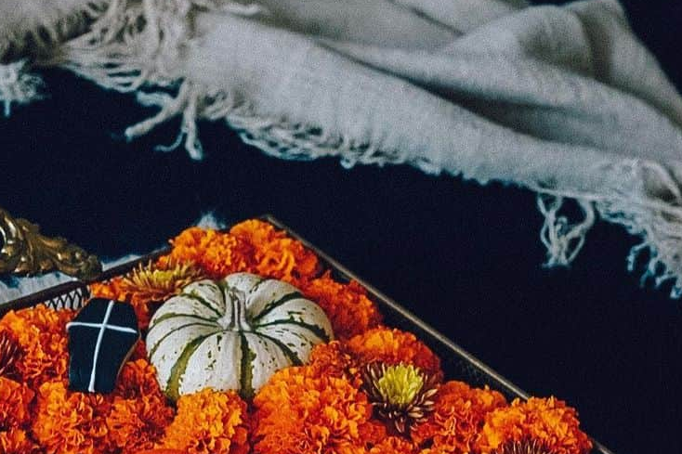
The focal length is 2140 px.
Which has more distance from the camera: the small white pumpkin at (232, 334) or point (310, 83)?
point (310, 83)
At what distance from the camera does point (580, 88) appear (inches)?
55.8 inches
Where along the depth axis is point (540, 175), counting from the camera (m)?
1.391 metres
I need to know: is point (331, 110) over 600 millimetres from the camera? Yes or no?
yes
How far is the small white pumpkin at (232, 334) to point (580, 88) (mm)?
427 millimetres
